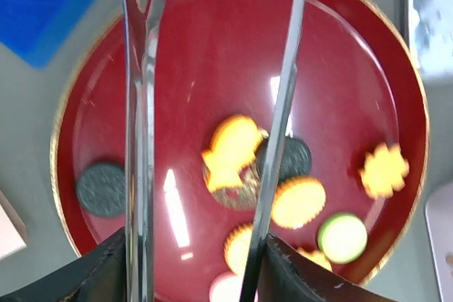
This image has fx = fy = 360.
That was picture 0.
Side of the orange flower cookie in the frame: right.
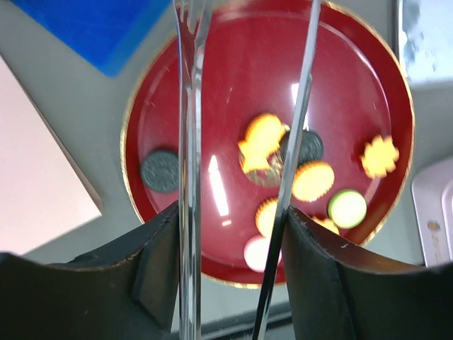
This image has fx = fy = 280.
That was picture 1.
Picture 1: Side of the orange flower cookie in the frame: right.
